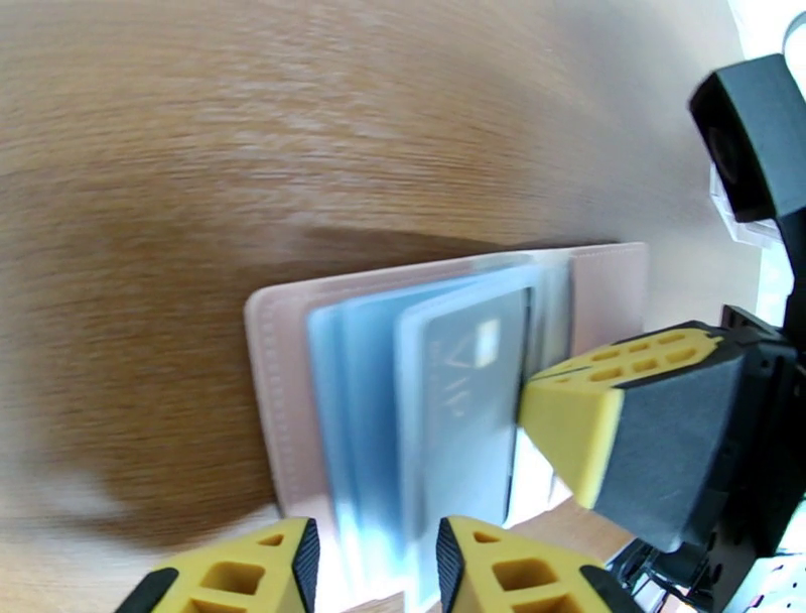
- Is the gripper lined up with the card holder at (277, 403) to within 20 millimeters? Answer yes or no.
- no
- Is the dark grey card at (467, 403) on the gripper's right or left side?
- right
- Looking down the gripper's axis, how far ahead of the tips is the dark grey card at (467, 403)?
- 24 millimeters
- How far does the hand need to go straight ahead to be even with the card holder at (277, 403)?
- 12 millimeters
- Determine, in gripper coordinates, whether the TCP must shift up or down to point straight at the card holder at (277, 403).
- up
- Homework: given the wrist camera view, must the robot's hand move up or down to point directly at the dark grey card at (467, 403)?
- up
